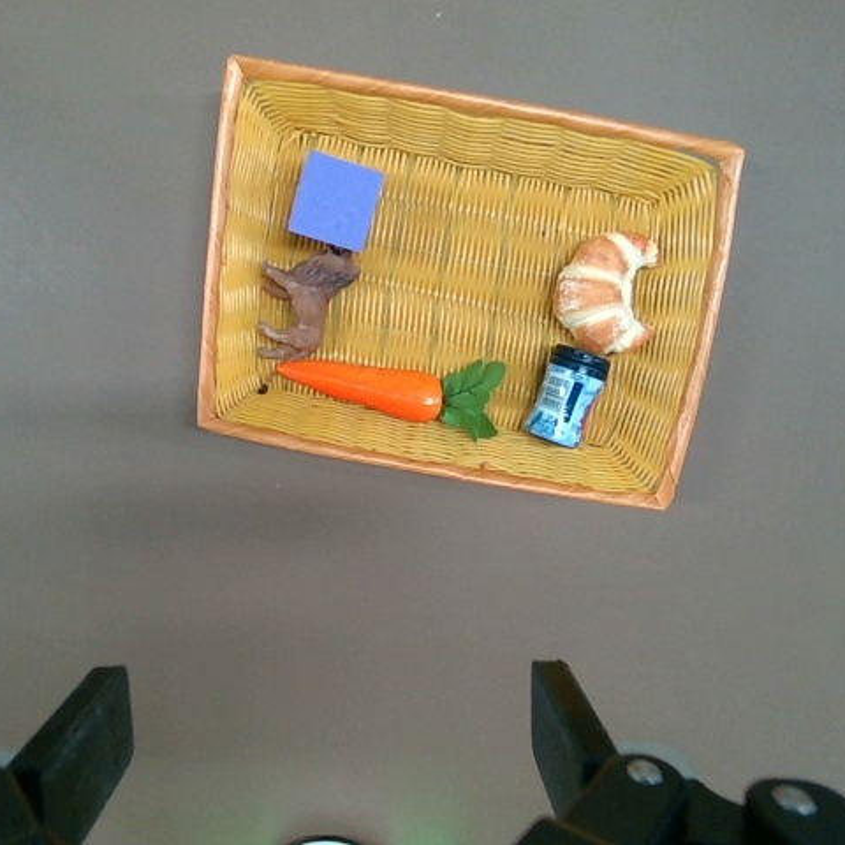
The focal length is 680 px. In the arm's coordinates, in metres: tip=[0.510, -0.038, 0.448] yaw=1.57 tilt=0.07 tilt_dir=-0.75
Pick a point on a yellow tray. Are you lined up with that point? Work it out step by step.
Yellow tray: at (428, 462)
Going straight down, the gripper lands at: (384, 413)
Error right in the picture ≈ 0.037 m
Error up in the picture ≈ -0.035 m
Picture right, in the arm's axes = (cos(yaw), sin(yaw)) = (cos(1.57), sin(1.57)) = (0.001, 1.000)
Picture up, in the arm's axes = (-sin(yaw), cos(yaw)) = (-1.000, 0.001)
Move = error right · picture right + error up · picture up = 0.037 · (0.001, 1.000) + (-0.035) · (-1.000, 0.001) = (0.035, 0.037) m
Goal = tip + move = (0.510, -0.038) + (0.035, 0.037) = (0.545, -0.001) m
Length of the move = √(0.035² + 0.037²) = 0.051 m
Lined up (within 0.02 m)? 0.051 ≥ 0.02, so no
